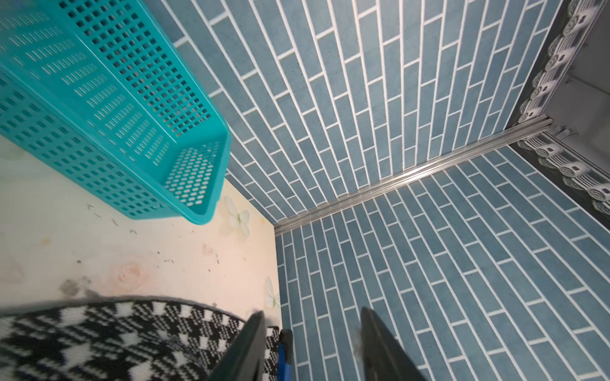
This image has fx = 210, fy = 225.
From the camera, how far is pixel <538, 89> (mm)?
~586 millimeters
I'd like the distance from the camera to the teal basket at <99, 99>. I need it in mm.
~337 millimeters
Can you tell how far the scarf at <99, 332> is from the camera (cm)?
~23.3 centimeters
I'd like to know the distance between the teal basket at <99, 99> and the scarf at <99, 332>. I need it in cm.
~31.6 centimeters
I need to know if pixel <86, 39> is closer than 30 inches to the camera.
Yes
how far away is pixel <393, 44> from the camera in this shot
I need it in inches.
~17.7 inches
